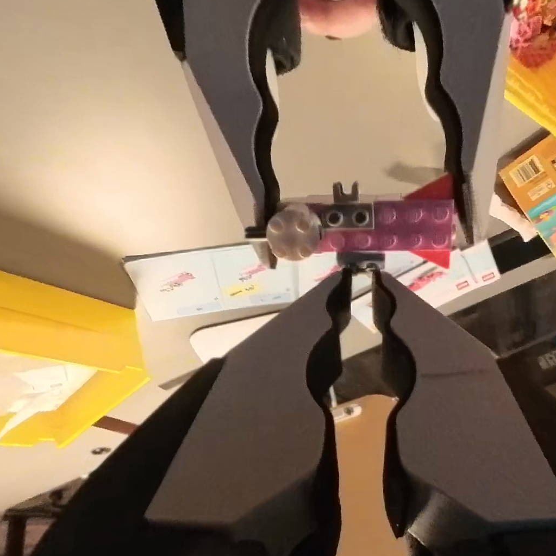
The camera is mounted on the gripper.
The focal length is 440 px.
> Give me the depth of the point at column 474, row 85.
about 121 mm
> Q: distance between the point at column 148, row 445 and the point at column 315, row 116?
about 393 mm
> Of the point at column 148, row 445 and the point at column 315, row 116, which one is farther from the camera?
the point at column 315, row 116
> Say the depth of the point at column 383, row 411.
about 583 mm
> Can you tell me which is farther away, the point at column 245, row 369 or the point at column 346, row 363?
the point at column 346, row 363
